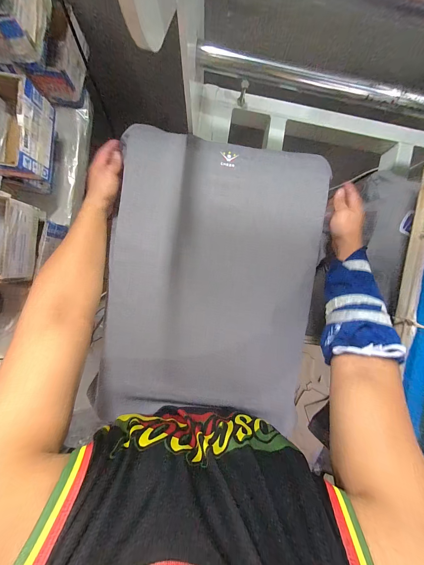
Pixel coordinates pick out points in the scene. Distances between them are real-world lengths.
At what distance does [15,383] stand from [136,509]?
167 mm

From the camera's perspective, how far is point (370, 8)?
481 mm

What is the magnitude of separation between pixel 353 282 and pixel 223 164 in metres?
0.33

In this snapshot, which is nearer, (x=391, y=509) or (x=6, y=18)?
(x=391, y=509)

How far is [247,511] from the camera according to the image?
0.18 m

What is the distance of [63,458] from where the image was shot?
0.19m

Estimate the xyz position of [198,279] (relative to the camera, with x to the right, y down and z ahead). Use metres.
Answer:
(-0.028, -0.007, 0.427)

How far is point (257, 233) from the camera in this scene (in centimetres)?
42.6

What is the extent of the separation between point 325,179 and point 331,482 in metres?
0.48

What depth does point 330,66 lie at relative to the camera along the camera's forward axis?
22.97 inches

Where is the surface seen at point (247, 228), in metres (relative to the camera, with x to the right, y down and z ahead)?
(0.072, -0.108, 0.424)

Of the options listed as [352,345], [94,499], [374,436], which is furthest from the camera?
[352,345]

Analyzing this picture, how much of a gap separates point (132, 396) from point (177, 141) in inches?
20.11

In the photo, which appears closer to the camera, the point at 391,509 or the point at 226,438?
the point at 391,509

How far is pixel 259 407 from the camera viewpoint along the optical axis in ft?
1.40

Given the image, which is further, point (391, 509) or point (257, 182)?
point (257, 182)

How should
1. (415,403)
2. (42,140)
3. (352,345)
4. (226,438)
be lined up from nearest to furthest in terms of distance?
(226,438)
(352,345)
(415,403)
(42,140)

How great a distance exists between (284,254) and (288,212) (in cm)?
8.3

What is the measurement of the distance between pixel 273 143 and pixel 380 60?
330mm

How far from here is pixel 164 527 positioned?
16.0 centimetres

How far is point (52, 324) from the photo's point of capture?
0.28 metres

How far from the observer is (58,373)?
23.5 centimetres

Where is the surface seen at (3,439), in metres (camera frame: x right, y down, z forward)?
(-0.169, 0.127, 0.172)
